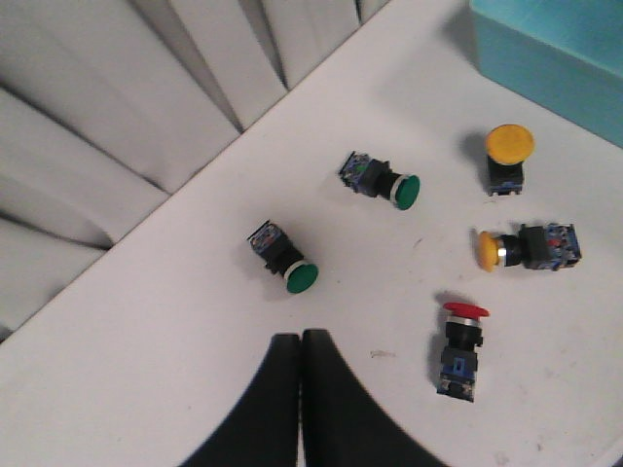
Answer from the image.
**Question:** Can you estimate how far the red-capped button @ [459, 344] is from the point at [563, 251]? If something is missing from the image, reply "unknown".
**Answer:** 12.1 cm

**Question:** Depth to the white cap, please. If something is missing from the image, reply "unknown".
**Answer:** unknown

